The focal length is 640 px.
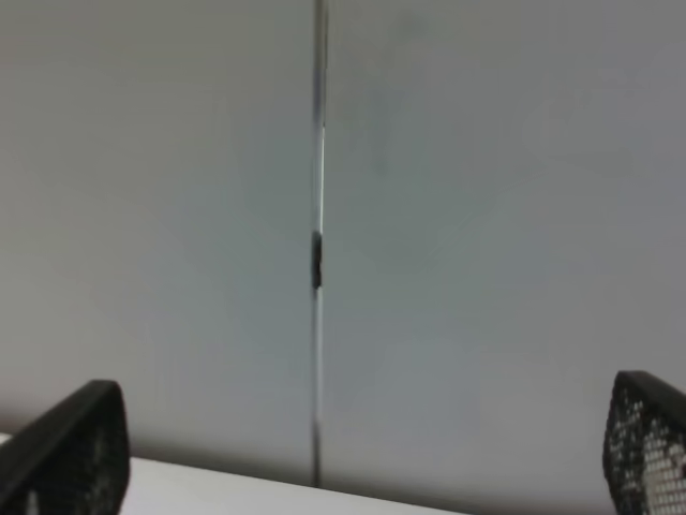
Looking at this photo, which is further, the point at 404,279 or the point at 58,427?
the point at 404,279

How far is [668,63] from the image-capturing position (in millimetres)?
298

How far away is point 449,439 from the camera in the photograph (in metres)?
0.456

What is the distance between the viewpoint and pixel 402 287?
39.2 centimetres

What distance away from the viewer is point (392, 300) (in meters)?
0.399

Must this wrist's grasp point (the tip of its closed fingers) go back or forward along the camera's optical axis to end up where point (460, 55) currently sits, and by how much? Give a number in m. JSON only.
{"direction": "forward", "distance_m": 0.193}

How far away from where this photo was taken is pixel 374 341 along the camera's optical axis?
0.420 m

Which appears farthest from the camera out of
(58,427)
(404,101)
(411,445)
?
(411,445)

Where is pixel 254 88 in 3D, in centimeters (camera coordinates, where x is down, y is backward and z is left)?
(-9.1, -34.0, 4.5)

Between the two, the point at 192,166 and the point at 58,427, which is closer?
the point at 58,427

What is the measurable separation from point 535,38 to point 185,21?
174mm

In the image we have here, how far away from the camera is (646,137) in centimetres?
31.6

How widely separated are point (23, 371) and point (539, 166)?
403 mm

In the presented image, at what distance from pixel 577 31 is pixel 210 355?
12.00 inches

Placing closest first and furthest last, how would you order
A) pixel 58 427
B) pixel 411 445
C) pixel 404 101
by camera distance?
pixel 58 427 < pixel 404 101 < pixel 411 445

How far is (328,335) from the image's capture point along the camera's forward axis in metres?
0.424

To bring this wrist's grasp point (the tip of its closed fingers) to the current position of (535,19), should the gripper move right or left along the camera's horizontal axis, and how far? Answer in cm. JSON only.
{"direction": "right", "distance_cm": 8.5}

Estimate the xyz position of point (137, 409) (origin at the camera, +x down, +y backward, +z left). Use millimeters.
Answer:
(113, -497, 155)

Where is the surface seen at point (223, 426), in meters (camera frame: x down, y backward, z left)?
(0.124, -0.488, 0.088)

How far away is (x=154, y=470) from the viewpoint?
49.5 cm

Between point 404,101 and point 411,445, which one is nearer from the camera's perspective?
point 404,101

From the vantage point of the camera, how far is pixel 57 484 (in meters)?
0.091

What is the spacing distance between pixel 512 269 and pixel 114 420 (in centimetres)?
29.4

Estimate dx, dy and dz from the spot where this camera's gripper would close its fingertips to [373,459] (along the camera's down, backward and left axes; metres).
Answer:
(0.115, -0.359, -0.020)

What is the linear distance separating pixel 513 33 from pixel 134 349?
325mm

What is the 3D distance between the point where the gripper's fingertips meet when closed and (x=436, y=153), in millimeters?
241

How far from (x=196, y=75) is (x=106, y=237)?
12.7 centimetres
